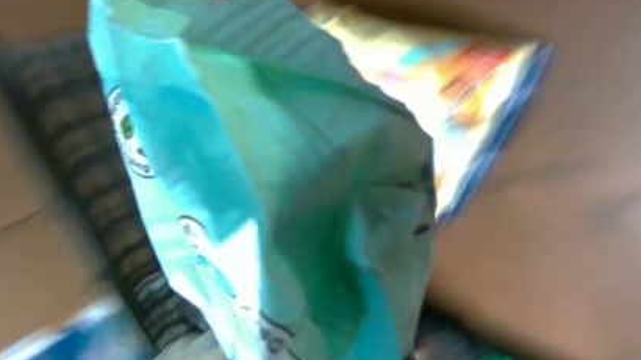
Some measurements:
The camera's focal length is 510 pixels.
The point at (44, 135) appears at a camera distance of 48.2 cm.
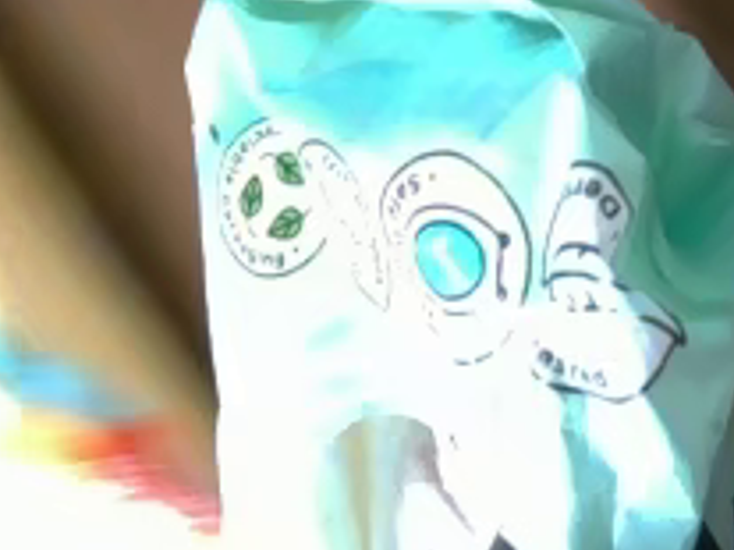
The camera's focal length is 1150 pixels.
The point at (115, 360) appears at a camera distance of 23.8 cm.
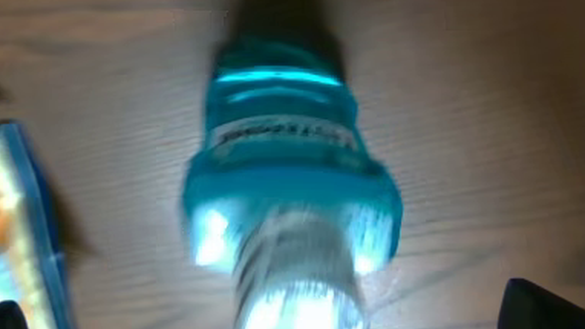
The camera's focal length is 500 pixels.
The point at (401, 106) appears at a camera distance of 28.2 cm.
